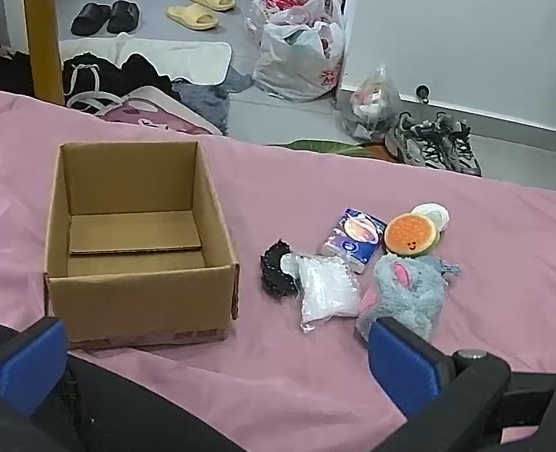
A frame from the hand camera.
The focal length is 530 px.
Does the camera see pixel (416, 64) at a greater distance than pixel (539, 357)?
Yep.
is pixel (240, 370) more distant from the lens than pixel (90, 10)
Nope.
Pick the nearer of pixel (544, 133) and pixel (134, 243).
Pixel (134, 243).
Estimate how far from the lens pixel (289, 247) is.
Around 56.3 cm.
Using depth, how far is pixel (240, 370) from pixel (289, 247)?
Around 15.6 cm.
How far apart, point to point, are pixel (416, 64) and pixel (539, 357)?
Around 124.6 cm.
